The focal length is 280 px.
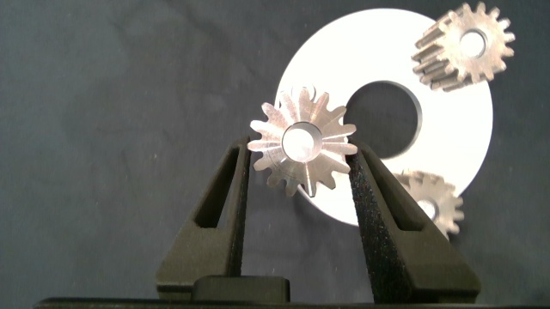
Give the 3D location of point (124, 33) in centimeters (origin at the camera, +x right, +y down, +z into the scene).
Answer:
(-10.1, -8.1, 18.5)

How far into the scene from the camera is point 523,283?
0.623 ft

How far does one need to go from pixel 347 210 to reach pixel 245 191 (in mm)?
104

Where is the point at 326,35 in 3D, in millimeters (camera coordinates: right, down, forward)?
(32, -75, 175)

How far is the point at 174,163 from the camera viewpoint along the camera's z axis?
18.8 centimetres

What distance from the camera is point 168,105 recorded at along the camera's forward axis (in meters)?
0.186

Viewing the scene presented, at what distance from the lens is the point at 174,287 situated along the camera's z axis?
6.4 centimetres

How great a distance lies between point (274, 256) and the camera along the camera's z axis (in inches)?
7.50

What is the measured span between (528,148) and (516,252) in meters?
0.072

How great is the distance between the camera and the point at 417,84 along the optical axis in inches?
6.91

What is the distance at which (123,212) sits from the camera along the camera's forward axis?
19.0 cm

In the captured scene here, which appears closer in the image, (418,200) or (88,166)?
(418,200)

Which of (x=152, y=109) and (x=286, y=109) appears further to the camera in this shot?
(x=152, y=109)

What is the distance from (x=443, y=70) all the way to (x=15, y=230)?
29.4 cm

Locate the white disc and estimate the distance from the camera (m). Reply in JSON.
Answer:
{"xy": [447, 128], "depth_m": 0.176}

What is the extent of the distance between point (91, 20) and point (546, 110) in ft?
1.009

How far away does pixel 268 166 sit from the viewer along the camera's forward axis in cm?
10.9

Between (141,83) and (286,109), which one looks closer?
(286,109)
